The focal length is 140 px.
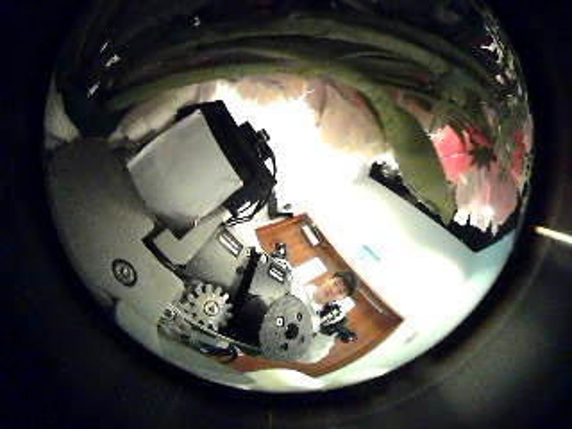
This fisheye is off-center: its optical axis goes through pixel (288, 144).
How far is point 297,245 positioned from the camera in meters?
1.313

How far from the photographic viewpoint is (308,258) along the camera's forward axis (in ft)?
3.832

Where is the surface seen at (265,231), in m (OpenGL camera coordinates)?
(-0.273, -1.039, -1.446)

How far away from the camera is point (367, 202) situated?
176.0 cm

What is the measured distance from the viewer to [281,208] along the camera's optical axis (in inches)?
62.06

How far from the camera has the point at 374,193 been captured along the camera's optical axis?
191.2 centimetres

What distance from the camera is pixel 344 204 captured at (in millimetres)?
1763

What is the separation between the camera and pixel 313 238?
1.325 m

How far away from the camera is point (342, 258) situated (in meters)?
1.016

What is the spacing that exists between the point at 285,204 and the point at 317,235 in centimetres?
53.5

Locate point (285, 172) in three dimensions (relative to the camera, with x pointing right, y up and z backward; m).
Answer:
(-0.031, -0.284, -1.393)

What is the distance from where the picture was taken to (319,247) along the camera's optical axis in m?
1.289

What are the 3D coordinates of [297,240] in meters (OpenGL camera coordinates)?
(0.112, -1.115, -1.377)
